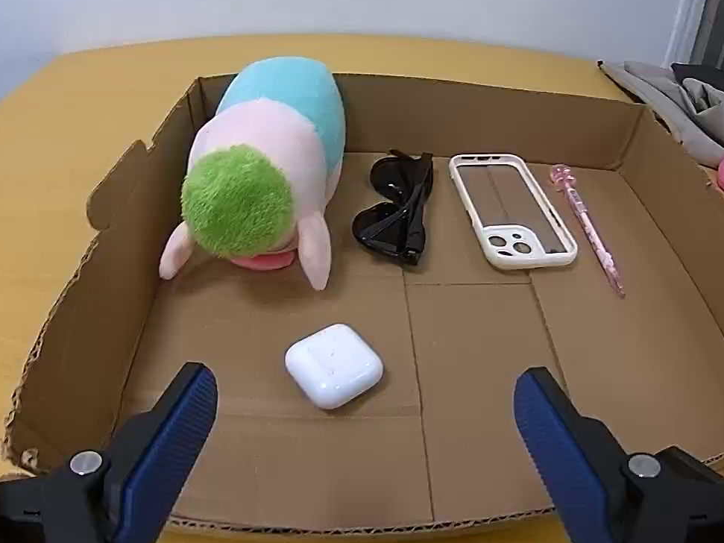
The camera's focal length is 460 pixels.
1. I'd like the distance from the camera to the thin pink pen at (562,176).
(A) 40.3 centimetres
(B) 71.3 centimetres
A
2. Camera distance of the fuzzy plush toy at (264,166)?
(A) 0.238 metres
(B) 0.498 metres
A
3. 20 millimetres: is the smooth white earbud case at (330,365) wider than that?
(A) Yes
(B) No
A
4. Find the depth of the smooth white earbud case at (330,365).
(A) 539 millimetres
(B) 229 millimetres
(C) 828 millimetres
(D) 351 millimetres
B
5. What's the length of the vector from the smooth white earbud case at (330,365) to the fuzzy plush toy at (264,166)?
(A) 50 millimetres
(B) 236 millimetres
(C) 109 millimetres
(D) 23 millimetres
C
